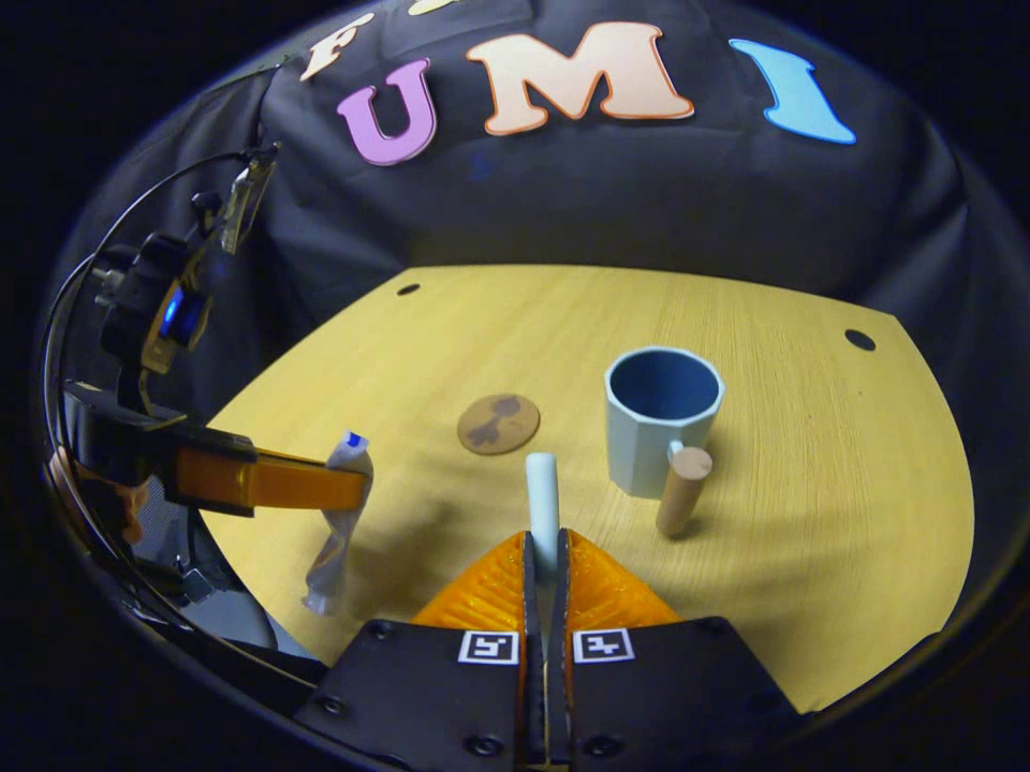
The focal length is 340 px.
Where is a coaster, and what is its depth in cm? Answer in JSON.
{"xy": [498, 422], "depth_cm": 30.6}
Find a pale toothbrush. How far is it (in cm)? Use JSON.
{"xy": [542, 495], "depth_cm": 13.4}
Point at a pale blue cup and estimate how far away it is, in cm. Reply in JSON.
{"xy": [659, 428], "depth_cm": 16.4}
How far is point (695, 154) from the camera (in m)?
0.387
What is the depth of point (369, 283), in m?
0.729
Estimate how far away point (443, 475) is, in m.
0.266
